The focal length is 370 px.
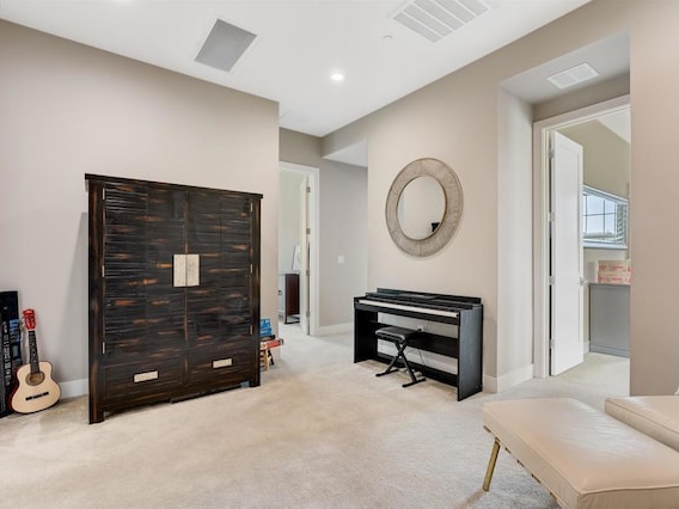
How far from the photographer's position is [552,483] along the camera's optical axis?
4.29ft

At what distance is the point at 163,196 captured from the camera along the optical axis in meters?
2.92

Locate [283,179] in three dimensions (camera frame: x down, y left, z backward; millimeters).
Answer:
(-1569, 1161, -7819)

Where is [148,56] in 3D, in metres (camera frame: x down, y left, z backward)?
(-1.79, 1.72, -3.40)

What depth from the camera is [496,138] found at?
3.24 metres

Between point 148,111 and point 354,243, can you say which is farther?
point 354,243

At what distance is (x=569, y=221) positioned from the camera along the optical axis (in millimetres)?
3868

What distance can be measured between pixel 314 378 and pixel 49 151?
3011mm

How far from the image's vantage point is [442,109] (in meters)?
3.69

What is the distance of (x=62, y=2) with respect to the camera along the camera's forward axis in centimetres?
268

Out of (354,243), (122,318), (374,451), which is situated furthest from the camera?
(354,243)

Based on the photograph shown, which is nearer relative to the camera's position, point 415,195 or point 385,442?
point 385,442

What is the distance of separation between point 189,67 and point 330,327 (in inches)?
151

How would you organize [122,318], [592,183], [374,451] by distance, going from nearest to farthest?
[374,451] → [122,318] → [592,183]

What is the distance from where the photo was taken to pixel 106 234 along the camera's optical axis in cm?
271

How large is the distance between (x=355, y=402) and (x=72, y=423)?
2.04 m

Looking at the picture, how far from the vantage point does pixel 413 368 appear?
12.7ft

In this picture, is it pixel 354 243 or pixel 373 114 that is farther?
pixel 354 243

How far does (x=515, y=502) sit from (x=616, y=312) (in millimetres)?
3731

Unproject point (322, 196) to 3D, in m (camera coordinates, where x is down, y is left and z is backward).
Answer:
(-0.87, 0.26, -5.60)

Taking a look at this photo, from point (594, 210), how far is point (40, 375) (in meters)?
6.45

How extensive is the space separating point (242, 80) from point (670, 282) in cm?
394

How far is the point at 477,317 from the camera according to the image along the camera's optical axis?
3267mm
